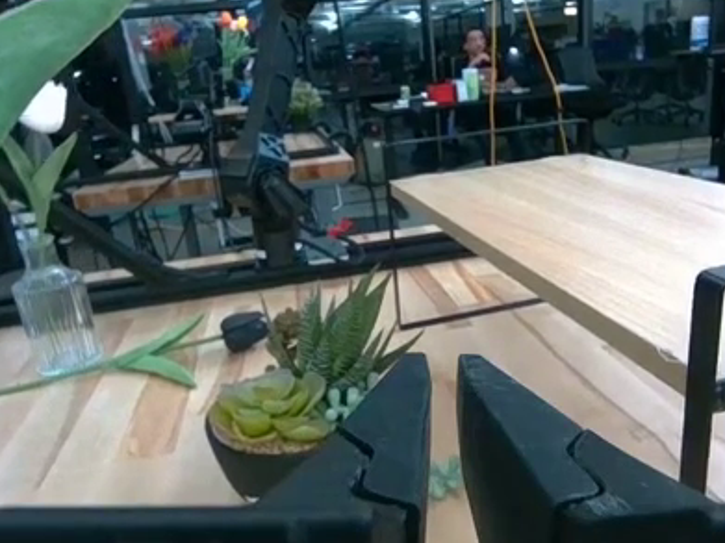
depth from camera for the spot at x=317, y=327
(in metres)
About 0.37 metres.

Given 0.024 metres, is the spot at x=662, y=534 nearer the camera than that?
Nope.

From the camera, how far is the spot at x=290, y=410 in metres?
About 0.34 metres.

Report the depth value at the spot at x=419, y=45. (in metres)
About 3.88 metres.

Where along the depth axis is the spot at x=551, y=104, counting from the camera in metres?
About 3.62 metres.

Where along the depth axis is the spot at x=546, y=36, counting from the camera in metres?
About 3.82 metres.

